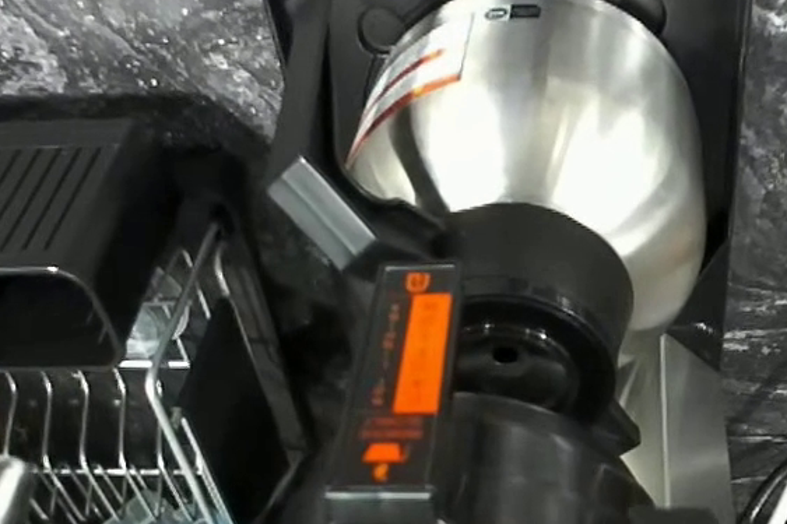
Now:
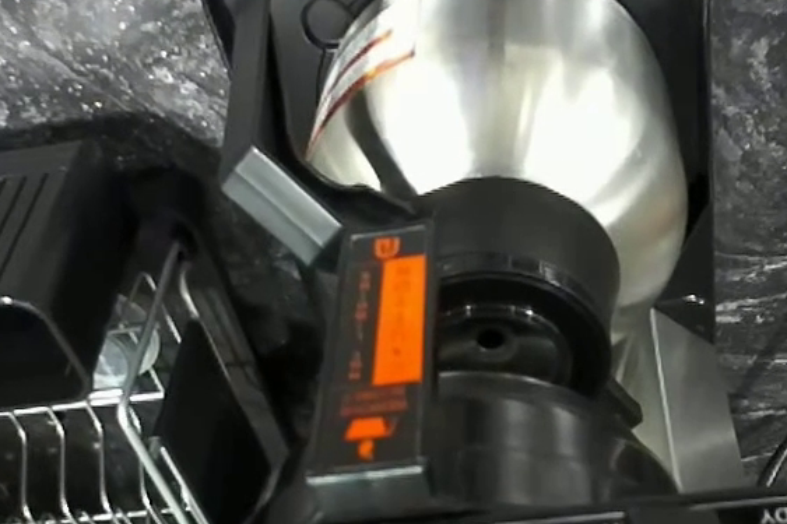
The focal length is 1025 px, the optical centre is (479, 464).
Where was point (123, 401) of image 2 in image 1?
[152, 372]
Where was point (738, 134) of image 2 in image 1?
[763, 174]
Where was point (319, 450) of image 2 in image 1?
[337, 466]
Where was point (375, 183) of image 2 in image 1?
[411, 198]
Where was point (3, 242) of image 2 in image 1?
[53, 211]
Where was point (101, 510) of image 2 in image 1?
[116, 465]
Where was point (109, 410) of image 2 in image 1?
[135, 373]
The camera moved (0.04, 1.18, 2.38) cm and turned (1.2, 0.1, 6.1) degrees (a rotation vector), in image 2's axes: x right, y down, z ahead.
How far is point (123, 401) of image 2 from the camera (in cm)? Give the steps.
Match in image 1: (152, 372)
Lens distortion: small
Without the rotation = (152, 372) rotated by (-1.2, -0.1, -6.1) degrees = (144, 429)
Disparity in y = 429 − 401 = 28 px
Pixels from centre = 429 − 464 = -35 px
Depth = (focal length × move down − pixels from centre × move ahead) ÷ disparity = (1025 × 1.18 − (-35) × 2.38) ÷ 28 = (1209.5 − (-83.3)) ÷ 28 = 1292.8 ÷ 28 = 46.2 cm
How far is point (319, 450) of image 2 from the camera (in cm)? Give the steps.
Match in image 1: (337, 466)
Lens distortion: small
Without the rotation = (337, 466) rotated by (-1.2, -0.1, -6.1) degrees = (337, 503)
Disparity in y = 503 − 450 = 53 px
Pixels from centre = 503 − 464 = 39 px
Depth = (focal length × move down − pixels from centre × move ahead) ÷ disparity = (1025 × 1.18 − 39 × 2.38) ÷ 53 = (1209.5 − 92.82) ÷ 53 = 1116.68 ÷ 53 = 21.1 cm
